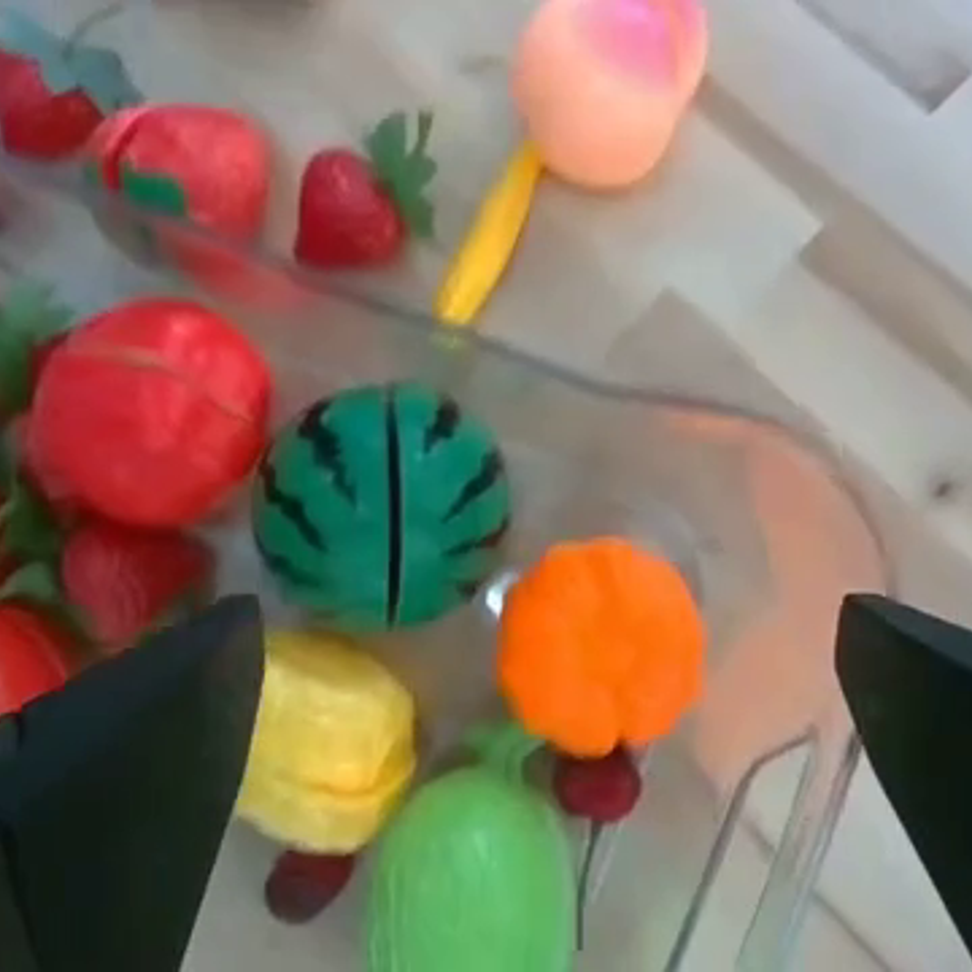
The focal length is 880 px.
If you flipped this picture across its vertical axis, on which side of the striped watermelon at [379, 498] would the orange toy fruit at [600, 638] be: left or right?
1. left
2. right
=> 1.
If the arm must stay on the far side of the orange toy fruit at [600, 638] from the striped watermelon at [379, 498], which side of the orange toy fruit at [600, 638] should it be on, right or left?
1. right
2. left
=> 1.
